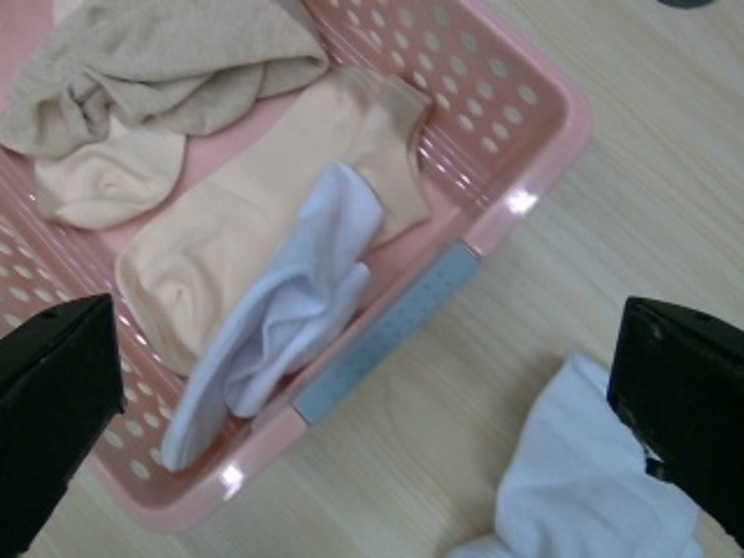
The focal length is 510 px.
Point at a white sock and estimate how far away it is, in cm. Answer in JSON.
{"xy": [289, 319], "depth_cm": 19.9}
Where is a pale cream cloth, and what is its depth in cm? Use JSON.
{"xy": [198, 252], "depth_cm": 25.4}
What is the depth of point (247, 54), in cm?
24.0
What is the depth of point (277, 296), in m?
0.190
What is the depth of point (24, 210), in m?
0.267
